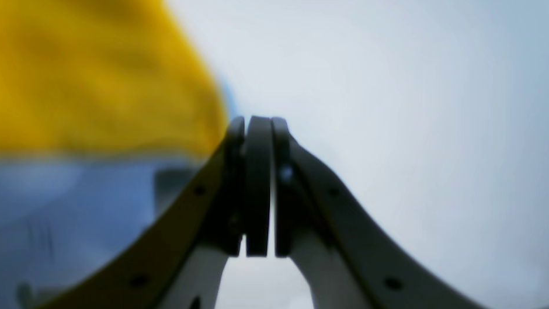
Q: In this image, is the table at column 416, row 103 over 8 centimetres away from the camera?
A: yes
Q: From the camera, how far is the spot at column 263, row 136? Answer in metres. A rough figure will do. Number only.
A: 0.10
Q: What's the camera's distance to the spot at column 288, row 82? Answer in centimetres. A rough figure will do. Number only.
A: 16
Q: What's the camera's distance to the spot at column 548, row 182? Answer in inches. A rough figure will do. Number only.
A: 9
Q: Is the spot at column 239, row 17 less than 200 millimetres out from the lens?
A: yes
